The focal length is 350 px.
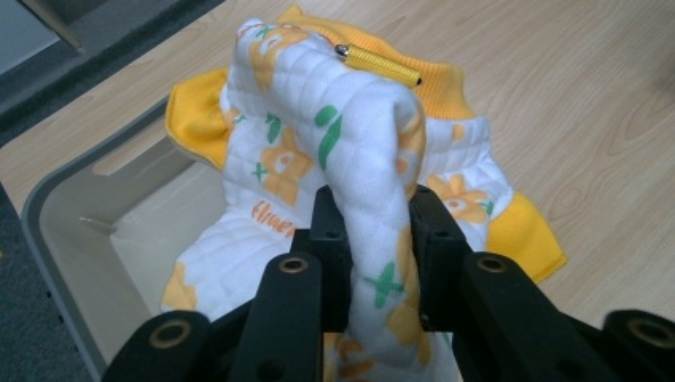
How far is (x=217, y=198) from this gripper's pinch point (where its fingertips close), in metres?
0.279

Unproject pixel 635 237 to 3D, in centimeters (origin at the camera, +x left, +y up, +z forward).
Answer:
(-27.8, -4.4, 32.0)

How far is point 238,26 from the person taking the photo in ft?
1.438

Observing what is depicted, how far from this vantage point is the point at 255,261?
10.8 cm

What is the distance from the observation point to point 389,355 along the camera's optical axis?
0.081 meters

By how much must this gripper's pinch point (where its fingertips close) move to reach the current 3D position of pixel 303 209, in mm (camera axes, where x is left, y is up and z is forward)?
(22, 1, 12)

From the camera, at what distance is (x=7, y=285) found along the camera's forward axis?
95.1 centimetres

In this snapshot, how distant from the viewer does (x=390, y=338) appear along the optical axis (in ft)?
0.263

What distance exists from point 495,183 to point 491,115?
0.802ft

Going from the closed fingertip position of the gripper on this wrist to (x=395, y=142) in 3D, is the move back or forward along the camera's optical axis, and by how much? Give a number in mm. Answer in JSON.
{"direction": "back", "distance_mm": 30}

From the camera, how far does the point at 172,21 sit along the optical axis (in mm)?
1232

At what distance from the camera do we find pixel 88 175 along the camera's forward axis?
0.983 feet

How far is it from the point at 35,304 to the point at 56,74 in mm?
765

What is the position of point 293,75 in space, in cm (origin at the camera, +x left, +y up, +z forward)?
(1.2, 3.2, 9.5)

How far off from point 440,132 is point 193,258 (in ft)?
0.357

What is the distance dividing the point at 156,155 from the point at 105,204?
0.069m

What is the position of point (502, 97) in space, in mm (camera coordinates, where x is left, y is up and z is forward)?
(-180, 103, 377)

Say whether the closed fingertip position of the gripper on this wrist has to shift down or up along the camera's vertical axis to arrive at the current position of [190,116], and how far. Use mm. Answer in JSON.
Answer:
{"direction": "up", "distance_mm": 48}

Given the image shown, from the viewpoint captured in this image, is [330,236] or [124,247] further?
[124,247]

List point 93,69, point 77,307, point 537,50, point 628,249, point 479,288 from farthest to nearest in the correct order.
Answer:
point 93,69, point 537,50, point 628,249, point 77,307, point 479,288

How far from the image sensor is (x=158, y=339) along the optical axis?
0.057 meters

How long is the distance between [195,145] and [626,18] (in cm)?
50.1

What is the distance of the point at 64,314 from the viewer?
9.43 inches

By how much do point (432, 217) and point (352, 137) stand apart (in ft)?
0.094

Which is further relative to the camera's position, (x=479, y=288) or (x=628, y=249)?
(x=628, y=249)

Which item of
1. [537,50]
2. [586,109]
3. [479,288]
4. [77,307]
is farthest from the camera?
[537,50]
